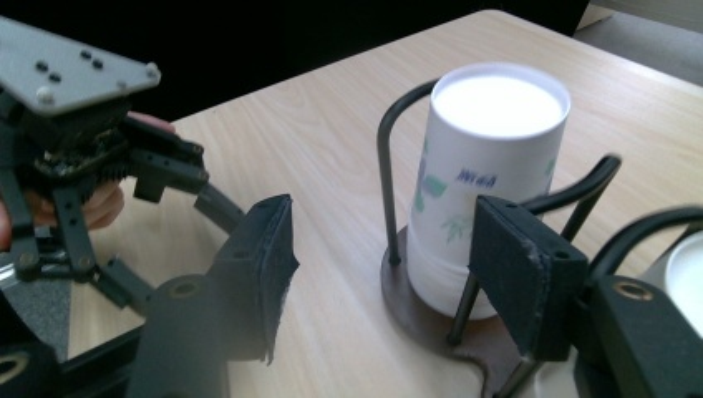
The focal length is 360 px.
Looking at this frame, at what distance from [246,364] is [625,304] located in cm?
21.8

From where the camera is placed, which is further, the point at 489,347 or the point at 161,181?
the point at 161,181

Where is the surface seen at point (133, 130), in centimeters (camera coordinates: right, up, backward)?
(-14.1, 4.4, -23.2)

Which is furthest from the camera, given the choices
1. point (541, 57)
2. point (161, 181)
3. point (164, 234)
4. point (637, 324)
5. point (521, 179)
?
point (541, 57)

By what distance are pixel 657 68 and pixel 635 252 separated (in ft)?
5.720

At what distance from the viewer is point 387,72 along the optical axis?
1.474ft

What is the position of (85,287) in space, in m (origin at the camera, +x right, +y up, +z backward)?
(-0.209, -0.071, -0.282)

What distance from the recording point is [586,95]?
0.372m

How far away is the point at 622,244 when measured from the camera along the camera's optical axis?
106mm

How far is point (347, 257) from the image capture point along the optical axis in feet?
0.890

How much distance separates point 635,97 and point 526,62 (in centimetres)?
11.9

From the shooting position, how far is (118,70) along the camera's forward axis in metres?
0.183

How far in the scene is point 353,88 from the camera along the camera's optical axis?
43.1 centimetres

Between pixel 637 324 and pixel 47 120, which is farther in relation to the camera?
pixel 47 120

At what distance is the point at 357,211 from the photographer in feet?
0.989

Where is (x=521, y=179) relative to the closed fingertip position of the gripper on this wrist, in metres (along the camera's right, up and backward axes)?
(0.058, 0.014, -0.029)

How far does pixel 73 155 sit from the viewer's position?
0.647ft

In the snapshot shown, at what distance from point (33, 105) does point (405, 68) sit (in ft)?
1.241

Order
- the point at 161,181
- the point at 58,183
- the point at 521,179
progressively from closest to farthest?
the point at 521,179 < the point at 58,183 < the point at 161,181

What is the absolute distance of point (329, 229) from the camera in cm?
29.2

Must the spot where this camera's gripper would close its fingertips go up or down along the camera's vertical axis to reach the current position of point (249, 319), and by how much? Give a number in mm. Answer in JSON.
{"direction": "down", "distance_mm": 18}

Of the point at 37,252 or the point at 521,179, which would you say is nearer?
the point at 521,179

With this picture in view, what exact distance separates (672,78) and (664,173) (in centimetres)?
15.5

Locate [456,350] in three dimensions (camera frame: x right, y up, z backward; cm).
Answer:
(6.1, -8.8, -20.6)

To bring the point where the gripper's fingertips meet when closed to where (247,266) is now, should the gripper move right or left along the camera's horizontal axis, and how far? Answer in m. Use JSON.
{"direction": "left", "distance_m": 0.029}

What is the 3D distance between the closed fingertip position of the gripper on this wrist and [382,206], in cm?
19.1

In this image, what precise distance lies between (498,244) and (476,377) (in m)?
0.153
